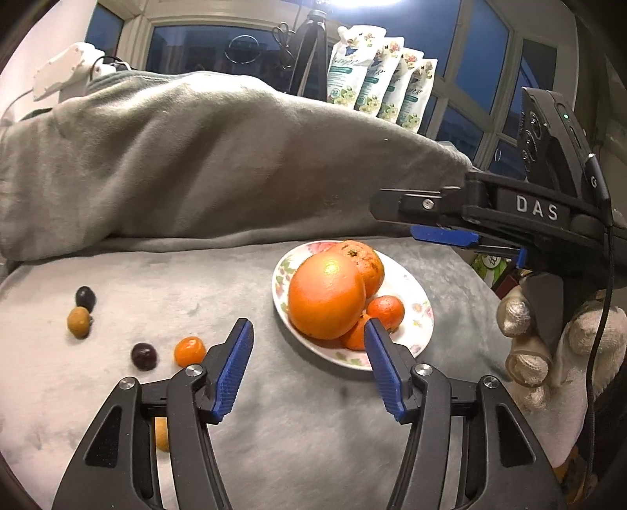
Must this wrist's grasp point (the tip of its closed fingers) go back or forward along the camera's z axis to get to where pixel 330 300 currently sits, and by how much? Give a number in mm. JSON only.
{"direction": "forward", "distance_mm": 41}

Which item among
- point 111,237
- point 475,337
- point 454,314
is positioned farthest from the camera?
point 454,314

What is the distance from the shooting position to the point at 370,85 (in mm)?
408

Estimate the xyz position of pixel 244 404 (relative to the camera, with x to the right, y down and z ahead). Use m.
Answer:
(-0.049, 0.111, 0.157)

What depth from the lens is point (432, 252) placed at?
419mm

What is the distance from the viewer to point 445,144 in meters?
0.412

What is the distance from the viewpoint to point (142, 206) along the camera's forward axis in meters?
0.229

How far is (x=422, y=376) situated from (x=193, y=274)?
0.809 ft

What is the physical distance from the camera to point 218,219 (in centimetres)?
28.8

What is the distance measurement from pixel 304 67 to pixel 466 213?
1.304ft

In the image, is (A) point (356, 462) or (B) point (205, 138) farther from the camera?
(B) point (205, 138)

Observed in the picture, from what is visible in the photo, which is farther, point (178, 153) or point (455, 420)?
point (178, 153)

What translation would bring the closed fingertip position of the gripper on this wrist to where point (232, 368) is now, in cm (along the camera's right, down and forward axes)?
(-2.9, 0.7, -4.7)

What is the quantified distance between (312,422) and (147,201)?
280 mm

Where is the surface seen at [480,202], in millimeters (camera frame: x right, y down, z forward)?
(68, -23, 75)

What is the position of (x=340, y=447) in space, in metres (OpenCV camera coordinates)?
(0.024, 0.141, 0.141)

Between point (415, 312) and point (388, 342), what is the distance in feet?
0.598

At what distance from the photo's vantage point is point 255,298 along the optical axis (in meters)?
0.246

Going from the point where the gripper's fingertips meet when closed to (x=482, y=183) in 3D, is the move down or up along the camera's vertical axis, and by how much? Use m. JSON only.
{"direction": "up", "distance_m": 0.065}

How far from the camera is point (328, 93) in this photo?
1.356ft

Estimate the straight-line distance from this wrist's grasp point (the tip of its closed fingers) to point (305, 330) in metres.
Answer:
0.055

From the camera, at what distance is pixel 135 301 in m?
0.197

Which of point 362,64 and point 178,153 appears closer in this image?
point 178,153

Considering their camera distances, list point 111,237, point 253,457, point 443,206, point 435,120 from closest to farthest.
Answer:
1. point 443,206
2. point 253,457
3. point 111,237
4. point 435,120

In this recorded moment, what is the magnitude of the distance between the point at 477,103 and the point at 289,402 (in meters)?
1.986

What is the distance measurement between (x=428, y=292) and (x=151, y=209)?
39.0cm

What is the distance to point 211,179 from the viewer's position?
25.1 centimetres
